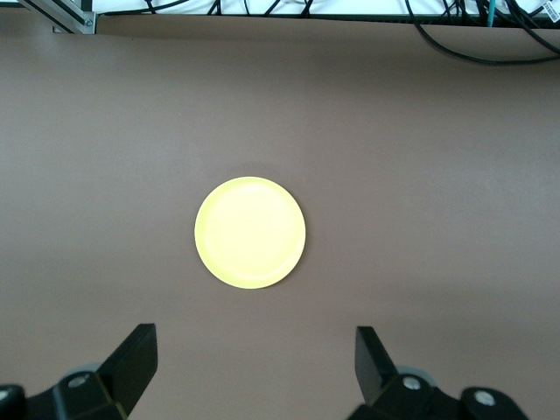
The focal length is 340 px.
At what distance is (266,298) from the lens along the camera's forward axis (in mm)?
576

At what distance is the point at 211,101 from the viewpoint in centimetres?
58.5

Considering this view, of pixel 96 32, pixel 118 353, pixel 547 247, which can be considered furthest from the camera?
pixel 96 32

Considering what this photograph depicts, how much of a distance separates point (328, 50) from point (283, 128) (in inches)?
5.95

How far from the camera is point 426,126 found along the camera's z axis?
0.552 m

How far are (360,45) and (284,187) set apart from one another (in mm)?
270

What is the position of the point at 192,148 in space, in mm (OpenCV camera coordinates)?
(-157, -110, 588)

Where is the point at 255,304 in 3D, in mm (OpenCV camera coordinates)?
(-46, 158, 578)

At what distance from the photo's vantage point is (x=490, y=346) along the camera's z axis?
21.36 inches

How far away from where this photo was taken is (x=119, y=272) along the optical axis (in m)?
0.600

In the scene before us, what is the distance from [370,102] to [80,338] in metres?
0.657

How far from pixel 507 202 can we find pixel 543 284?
14.3 cm

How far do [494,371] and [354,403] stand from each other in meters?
0.232

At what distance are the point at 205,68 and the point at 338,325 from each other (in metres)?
0.496

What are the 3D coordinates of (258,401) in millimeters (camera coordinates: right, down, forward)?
(-41, 326, 577)

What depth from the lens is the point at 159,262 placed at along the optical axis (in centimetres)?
59.3

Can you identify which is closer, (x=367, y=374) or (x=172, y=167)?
(x=367, y=374)

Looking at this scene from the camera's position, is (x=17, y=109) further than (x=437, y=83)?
Yes

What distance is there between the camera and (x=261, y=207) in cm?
57.2

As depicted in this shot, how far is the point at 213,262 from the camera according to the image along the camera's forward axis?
1.895 feet

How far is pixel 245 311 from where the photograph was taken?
0.580 m

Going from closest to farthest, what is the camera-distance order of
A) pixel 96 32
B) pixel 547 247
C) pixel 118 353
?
1. pixel 118 353
2. pixel 547 247
3. pixel 96 32

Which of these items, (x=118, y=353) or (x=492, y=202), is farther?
(x=492, y=202)
